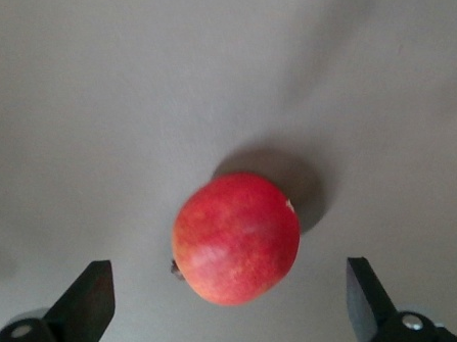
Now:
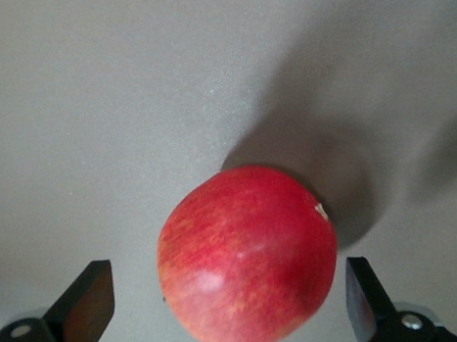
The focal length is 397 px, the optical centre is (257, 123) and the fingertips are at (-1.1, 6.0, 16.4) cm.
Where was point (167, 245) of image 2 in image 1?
[185, 230]
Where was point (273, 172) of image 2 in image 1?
[256, 178]
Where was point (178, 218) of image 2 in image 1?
[192, 211]
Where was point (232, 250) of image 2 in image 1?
[235, 232]
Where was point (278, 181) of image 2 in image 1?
[261, 185]
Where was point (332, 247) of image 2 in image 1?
[296, 229]
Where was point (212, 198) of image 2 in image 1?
[216, 198]
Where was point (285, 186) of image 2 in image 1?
[266, 188]
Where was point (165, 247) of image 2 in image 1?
[183, 231]
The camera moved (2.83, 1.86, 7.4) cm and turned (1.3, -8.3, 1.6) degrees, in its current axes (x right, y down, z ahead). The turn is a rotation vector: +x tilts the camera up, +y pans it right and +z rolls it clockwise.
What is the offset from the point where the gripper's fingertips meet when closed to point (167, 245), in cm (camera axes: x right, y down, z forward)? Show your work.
In image 1: (185, 230)
Lens distortion: small
With the camera's turn undone = (185, 230) rotated by (-1.3, 8.3, -1.6) degrees = (246, 239)
Disparity in x = 246 - 167 = 79 px
Pixels from centre = 246 - 257 = -11 px
Depth = (focal length * move right - pixels from centre * move ahead) / disparity = (397 * 2.83 - (-11) * 7.4) / 79 = (1123.51 - (-81.4)) / 79 = 1204.91 / 79 = 15.3 cm
Right of the camera = (x - centre x) * depth / focal length = (167 - 257) * 15.3 / 397 = -3.5 cm
Down from the camera = (y - centre y) * depth / focal length = (245 - 123) * 15.3 / 397 = 4.7 cm
Offset = (right, down, depth) - fingertips = (-3.5, 4.7, 15.3) - (-1.1, 6.0, 16.4) = (-2.4, -1.3, -1.1) cm
Between the fingers? maybe
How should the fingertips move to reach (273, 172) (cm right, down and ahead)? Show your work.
In image 1: (256, 178)
Lens distortion: small
With the camera's turn undone = (256, 178) rotated by (-1.3, 8.3, -1.6) degrees = (316, 187)
Disparity in x = 316 - 273 = 43 px
Pixels from centre = 316 - 257 = 59 px
Depth = (focal length * move right - pixels from centre * move ahead) / disparity = (397 * 2.83 - 59 * 7.4) / 43 = (1123.51 - 436.6) / 43 = 686.91 / 43 = 16.0 cm
Right of the camera = (x - centre x) * depth / focal length = (273 - 257) * 16.0 / 397 = 0.6 cm
Down from the camera = (y - centre y) * depth / focal length = (172 - 123) * 16.0 / 397 = 2.0 cm
Offset = (right, down, depth) - fingertips = (0.6, 2.0, 16.0) - (-1.1, 6.0, 16.4) = (1.7, -4.0, -0.4) cm
Between the fingers? no
